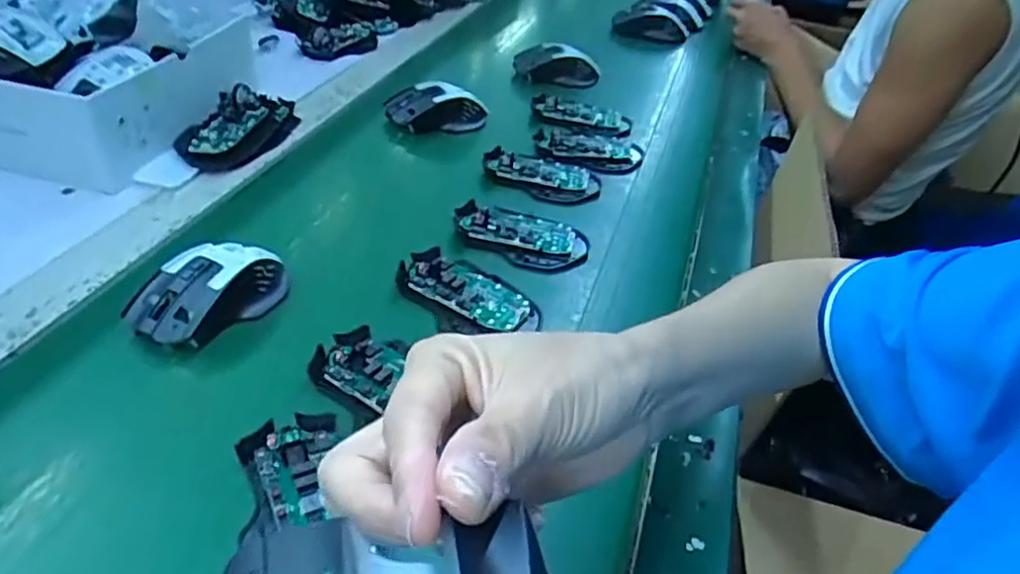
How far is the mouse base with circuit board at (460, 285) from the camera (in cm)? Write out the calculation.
Edge pixels: (400, 261), (538, 330)
Actual span ≈ 11.8 cm
Span in the image = √((538 - 400)² + (330 - 261)²) = 154 px
Focal length ≈ 680 px
Distance from the camera = focal length · actual span / span in the image = 680 · 11.8 / 154 = 52.1 cm
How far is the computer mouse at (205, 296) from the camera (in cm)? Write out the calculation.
Edge pixels: (133, 330), (278, 255)
Actual span ≈ 11.4 cm
Span in the image = √((278 - 133)² + (330 - 255)²) = 163 px
Distance from the camera = focal length · actual span / span in the image = 680 · 11.4 / 163 = 47.6 cm
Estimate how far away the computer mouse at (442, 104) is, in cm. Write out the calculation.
Edge pixels: (384, 110), (487, 109)
Actual span ≈ 11.5 cm
Span in the image = √((487 - 384)² + (110 - 109)²) = 103 px
Distance from the camera = focal length · actual span / span in the image = 680 · 11.5 / 103 = 75.9 cm
